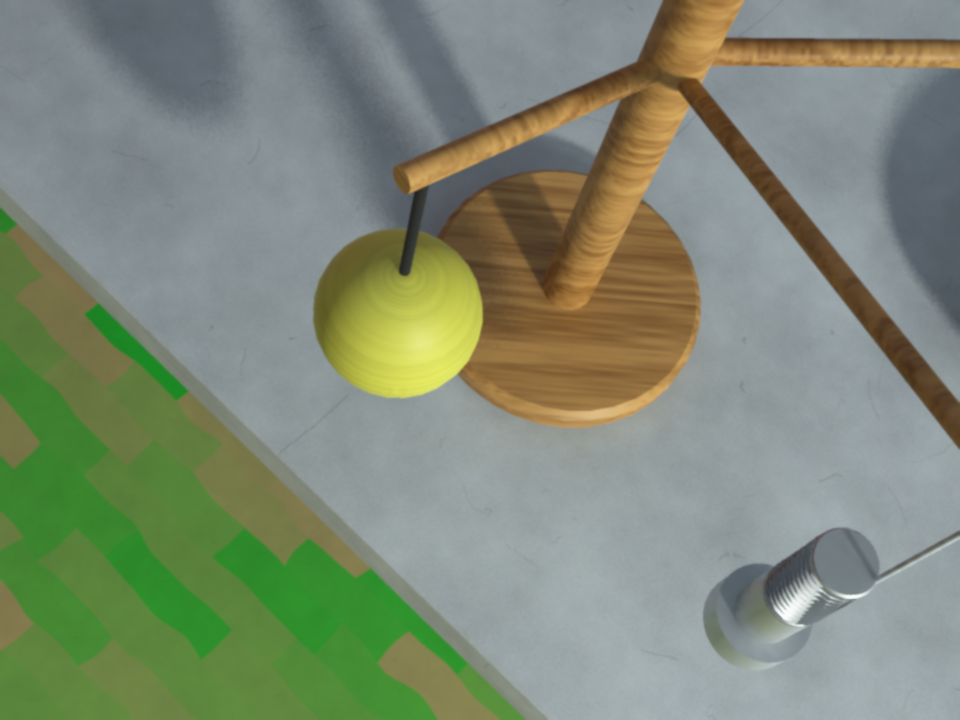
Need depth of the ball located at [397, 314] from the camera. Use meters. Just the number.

0.41

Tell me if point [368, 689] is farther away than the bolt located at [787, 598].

yep

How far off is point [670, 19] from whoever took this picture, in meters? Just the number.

0.37

